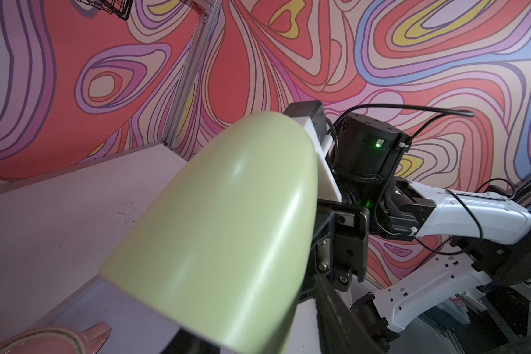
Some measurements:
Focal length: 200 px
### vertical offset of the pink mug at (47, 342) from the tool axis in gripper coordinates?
Go 13.3 centimetres down.

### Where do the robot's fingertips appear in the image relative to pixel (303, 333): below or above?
The robot's fingertips appear above pixel (303, 333) in the image.

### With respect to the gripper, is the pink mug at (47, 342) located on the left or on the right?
The pink mug at (47, 342)? left.

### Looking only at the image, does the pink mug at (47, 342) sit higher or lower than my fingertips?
The pink mug at (47, 342) is lower in the image.

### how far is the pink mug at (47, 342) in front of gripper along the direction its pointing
Roughly 4.7 centimetres.

